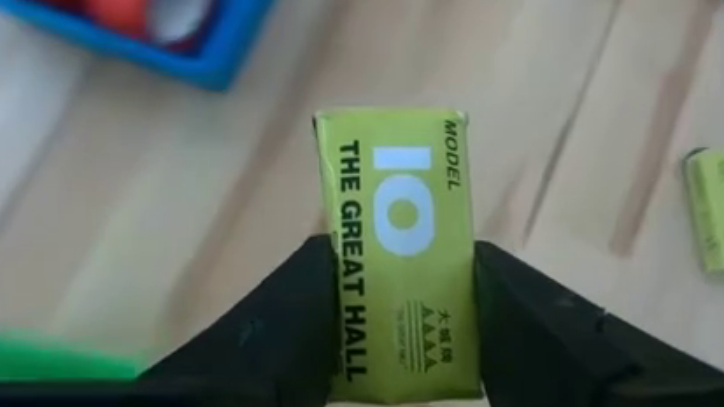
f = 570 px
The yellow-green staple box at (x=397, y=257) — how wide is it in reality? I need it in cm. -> Around 2.4 cm.
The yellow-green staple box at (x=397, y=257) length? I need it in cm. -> Around 5.0 cm.
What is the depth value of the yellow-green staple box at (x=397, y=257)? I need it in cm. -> Around 9.8 cm.
